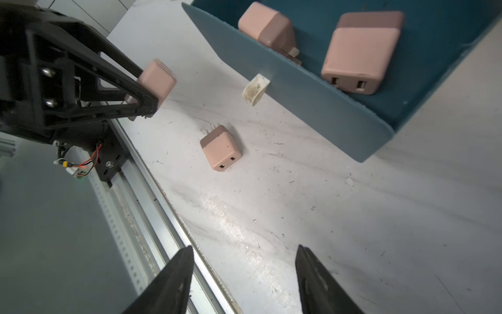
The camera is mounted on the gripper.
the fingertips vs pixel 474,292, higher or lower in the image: higher
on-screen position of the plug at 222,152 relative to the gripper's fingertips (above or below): above
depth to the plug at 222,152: 229 mm
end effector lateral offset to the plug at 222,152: 32 mm to the left
